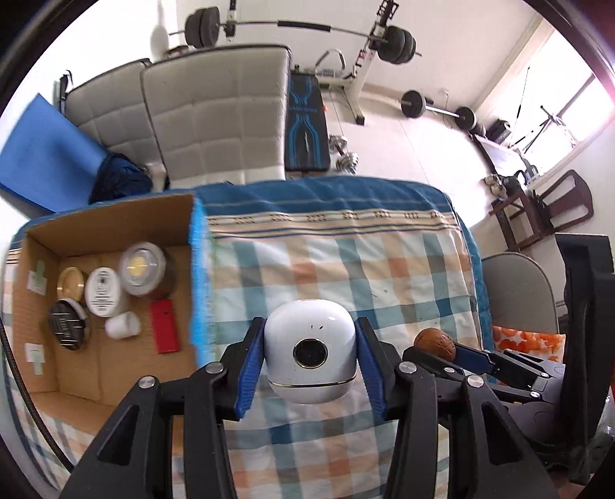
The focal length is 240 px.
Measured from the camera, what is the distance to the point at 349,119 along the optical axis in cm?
154.0

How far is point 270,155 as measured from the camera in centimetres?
70.4

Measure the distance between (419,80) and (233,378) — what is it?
256.1 centimetres

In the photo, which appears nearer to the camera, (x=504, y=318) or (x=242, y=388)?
(x=242, y=388)

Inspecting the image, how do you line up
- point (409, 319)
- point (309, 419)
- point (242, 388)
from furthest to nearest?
point (409, 319) → point (309, 419) → point (242, 388)

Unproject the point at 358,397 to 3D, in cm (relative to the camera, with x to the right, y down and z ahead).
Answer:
(6.8, 18.7, 27.7)

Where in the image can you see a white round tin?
(102,292)

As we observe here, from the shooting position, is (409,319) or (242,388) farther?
(409,319)

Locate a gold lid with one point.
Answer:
(71, 282)

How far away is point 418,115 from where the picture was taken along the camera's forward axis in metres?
1.597

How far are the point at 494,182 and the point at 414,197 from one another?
80.92 inches

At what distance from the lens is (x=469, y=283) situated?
0.339 m

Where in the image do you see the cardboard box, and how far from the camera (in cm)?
[112, 215], 21.2 cm

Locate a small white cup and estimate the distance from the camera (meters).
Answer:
(122, 324), 0.229 meters

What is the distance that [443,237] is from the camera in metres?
0.351

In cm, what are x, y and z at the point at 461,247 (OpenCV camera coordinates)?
(26.7, -2.1, 35.0)

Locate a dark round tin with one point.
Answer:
(69,324)

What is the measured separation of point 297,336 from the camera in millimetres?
110

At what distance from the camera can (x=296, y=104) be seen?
1242mm

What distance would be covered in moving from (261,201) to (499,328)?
1.701 ft

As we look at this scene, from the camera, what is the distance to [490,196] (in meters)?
1.604

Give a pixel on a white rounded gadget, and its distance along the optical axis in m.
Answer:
[310, 351], 0.107 m

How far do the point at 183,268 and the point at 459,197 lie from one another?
1851 millimetres
